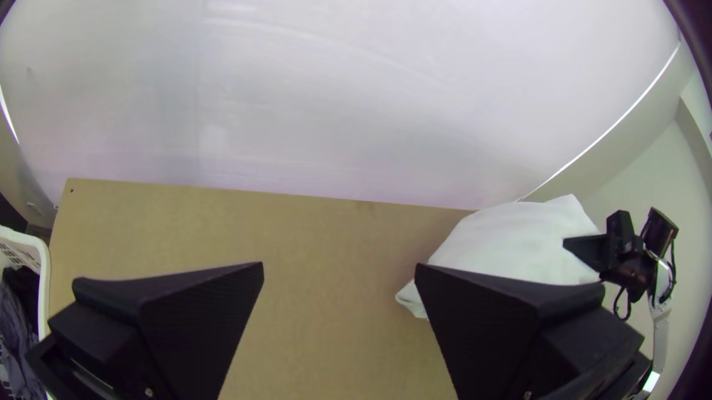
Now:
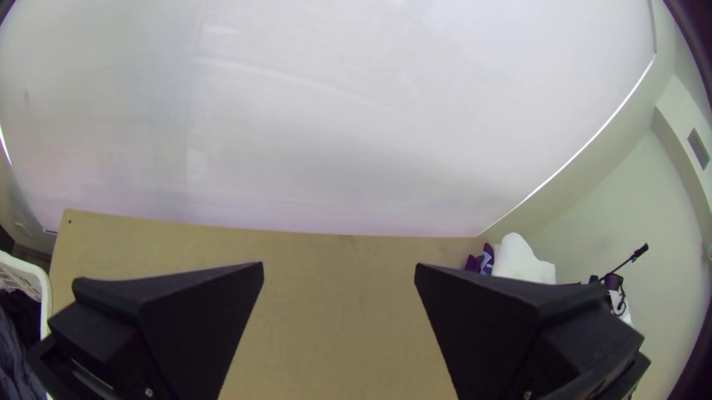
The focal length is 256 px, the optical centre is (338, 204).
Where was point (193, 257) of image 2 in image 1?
[198, 224]
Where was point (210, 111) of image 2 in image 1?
[217, 71]
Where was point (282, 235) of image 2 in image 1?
[296, 200]
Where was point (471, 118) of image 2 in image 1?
[497, 82]
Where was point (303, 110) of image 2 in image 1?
[317, 67]
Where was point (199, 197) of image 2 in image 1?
[209, 164]
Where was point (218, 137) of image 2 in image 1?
[227, 98]
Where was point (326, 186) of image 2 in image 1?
[344, 150]
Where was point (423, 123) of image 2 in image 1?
[447, 84]
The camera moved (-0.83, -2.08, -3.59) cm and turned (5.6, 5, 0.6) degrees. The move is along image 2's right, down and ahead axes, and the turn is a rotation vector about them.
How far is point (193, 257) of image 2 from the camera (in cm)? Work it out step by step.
Match in image 1: (198, 224)
Lens distortion: too large to triangulate
Depth by eye ~ 36.8 cm
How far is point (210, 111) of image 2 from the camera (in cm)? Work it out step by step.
Match in image 1: (217, 71)
Lens distortion: too large to triangulate
Depth by eye ~ 36.8 cm
